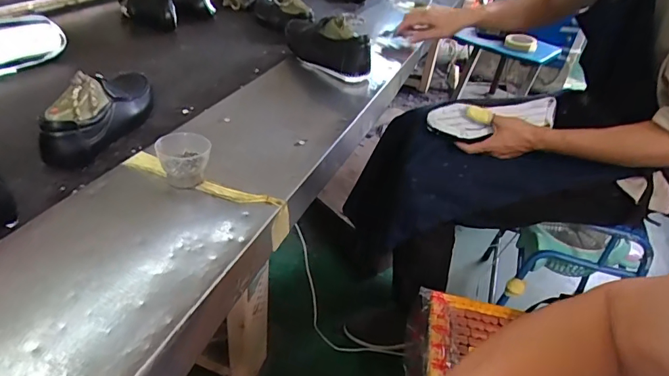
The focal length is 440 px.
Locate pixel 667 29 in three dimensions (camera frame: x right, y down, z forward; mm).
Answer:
(529, -252, 703)

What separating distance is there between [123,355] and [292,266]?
102.2cm

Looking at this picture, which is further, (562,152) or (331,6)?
(331,6)

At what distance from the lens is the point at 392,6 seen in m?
1.322

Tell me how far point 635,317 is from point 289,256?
118.0 cm

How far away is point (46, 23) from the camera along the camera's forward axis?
34.72 inches

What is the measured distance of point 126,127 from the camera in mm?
682

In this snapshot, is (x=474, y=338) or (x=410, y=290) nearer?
(x=474, y=338)

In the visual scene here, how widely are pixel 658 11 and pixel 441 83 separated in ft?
4.503

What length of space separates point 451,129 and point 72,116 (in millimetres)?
652

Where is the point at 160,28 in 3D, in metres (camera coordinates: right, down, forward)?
(-0.439, -0.401, 1.112)

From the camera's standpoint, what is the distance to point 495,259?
49.17 inches

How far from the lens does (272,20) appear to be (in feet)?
3.922

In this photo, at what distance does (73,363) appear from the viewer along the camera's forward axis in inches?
14.11

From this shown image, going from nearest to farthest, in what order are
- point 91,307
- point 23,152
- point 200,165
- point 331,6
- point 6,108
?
point 91,307, point 200,165, point 23,152, point 6,108, point 331,6

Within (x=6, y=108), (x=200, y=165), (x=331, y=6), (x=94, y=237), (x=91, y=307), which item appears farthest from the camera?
(x=331, y=6)

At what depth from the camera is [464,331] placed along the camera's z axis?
27.29 inches

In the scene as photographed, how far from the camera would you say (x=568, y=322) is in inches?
15.06

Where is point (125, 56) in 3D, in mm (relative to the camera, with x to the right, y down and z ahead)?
(-468, -294, 991)

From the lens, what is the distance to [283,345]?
108.6 centimetres

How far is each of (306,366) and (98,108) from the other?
29.11 inches

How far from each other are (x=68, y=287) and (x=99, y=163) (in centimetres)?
28.9

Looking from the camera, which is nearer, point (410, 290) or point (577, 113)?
point (577, 113)
